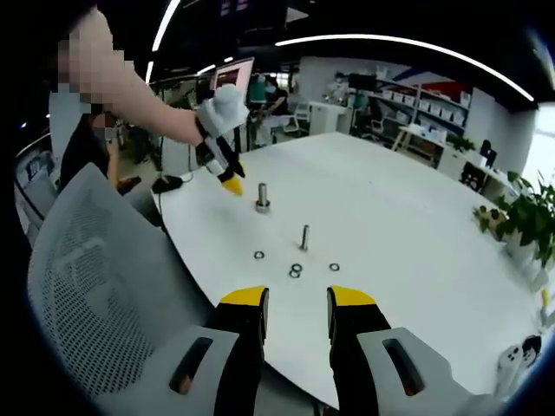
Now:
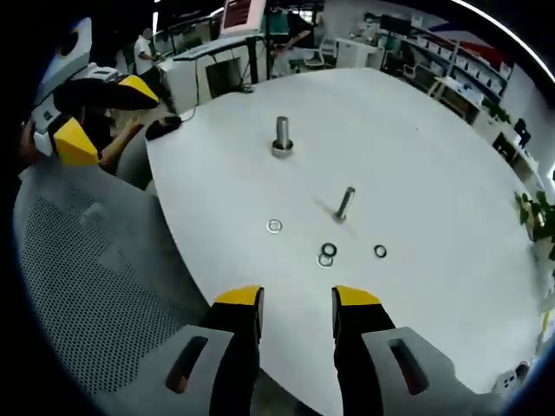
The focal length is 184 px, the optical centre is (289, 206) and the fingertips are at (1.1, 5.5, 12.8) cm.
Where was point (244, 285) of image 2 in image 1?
[249, 287]
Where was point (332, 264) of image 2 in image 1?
[299, 277]
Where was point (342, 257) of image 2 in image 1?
[306, 272]
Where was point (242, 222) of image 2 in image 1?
[236, 254]
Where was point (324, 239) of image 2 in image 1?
[293, 261]
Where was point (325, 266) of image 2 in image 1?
[295, 278]
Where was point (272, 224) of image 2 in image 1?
[257, 254]
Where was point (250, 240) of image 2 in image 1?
[241, 265]
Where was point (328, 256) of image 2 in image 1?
[296, 272]
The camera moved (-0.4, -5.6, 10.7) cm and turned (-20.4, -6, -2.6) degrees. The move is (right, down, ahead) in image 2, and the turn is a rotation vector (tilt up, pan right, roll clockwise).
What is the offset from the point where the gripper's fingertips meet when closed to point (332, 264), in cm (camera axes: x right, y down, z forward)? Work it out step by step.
In image 1: (299, 277)
Lens distortion: small
With the camera's turn undone = (299, 277) rotated by (20.4, 6, 2.6) degrees = (316, 209)
Parallax in y = 209 − 264 = -55 px
Pixels from centre = 209 − 206 = 3 px
Depth = (focal length × move down − pixels from centre × move ahead) ÷ parallax = (184 × (-5.6) − 3 × 10.7) ÷ (-55) = (-1030.4 − 32.1) ÷ (-55) = -1062.5 ÷ (-55) = 19.3 cm
Right of the camera ≈ 4.7 cm
Down from the camera ≈ 6.5 cm
From the fingertips = (right, down, depth) − fingertips = (4.7, 6.5, 19.3) − (1.1, 5.5, 12.8) = (3.6, 1.0, 6.5) cm
Between the fingers? no
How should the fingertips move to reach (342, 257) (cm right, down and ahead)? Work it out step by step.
In image 1: (306, 272)
Lens distortion: small
With the camera's turn undone = (306, 272) rotated by (20.4, 6, 2.6) degrees = (323, 205)
Parallax in y = 205 − 257 = -52 px
Pixels from centre = 205 − 206 = -1 px
Depth = (focal length × move down − pixels from centre × move ahead) ÷ parallax = (184 × (-5.6) − (-1) × 10.7) ÷ (-52) = (-1030.4 − (-10.7)) ÷ (-52) = -1019.7 ÷ (-52) = 19.6 cm
Right of the camera ≈ 6.0 cm
Down from the camera ≈ 5.8 cm
From the fingertips = (right, down, depth) − fingertips = (6.0, 5.8, 19.6) − (1.1, 5.5, 12.8) = (4.9, 0.3, 6.8) cm
Between the fingers? no
